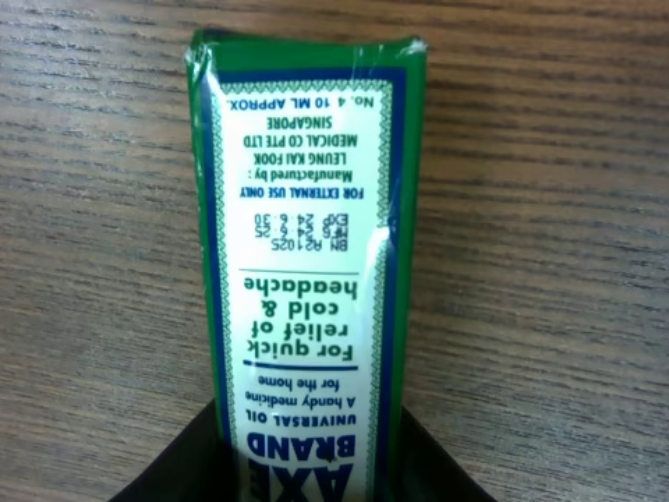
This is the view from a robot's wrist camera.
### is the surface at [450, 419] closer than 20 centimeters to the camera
yes

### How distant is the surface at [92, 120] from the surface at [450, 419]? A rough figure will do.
about 10 centimeters

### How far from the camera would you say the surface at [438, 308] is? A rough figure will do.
about 9 centimeters

